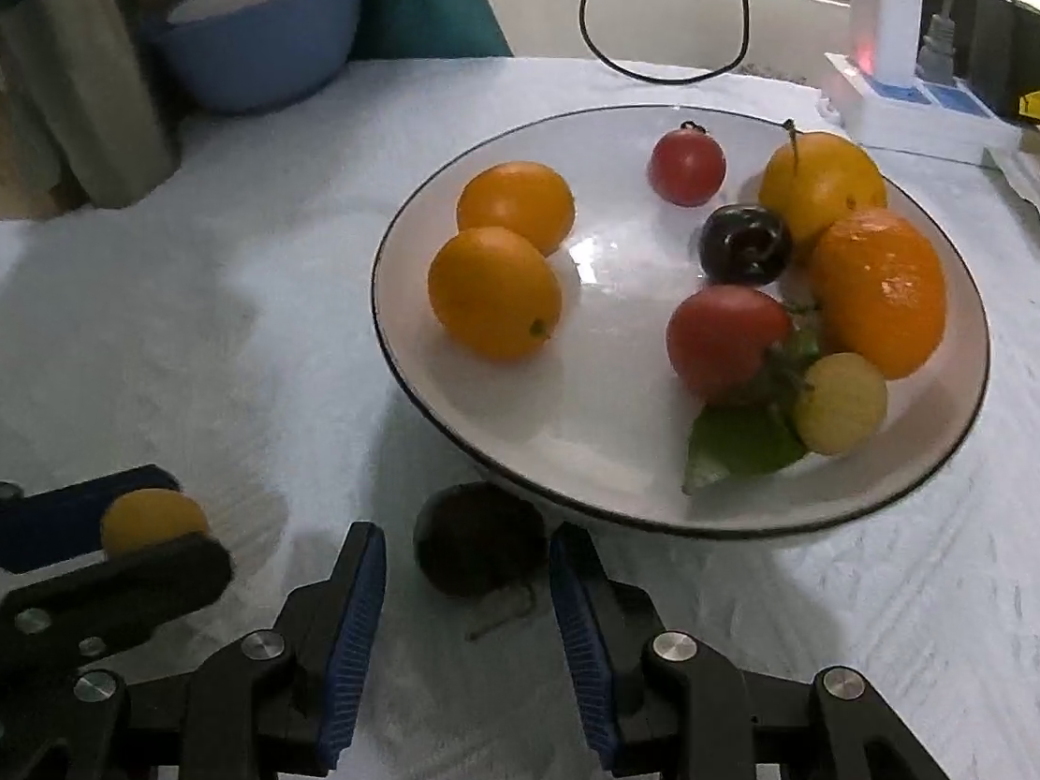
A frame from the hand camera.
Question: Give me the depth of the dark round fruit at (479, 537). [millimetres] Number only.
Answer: 114

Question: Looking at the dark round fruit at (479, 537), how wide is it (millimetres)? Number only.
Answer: 27

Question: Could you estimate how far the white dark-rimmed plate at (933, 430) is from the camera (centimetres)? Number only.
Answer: 9.8

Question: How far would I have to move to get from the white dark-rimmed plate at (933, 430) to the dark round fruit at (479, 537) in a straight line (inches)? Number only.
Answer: 4.2

